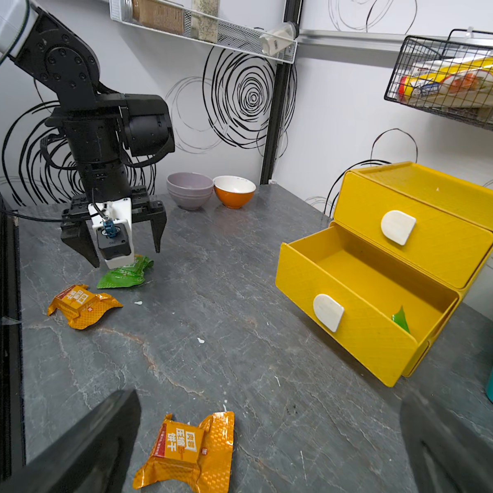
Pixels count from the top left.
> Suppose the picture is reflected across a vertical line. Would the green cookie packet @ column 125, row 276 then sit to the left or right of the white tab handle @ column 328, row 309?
right
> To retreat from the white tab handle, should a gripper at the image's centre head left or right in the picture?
left
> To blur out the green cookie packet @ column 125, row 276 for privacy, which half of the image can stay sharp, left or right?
right
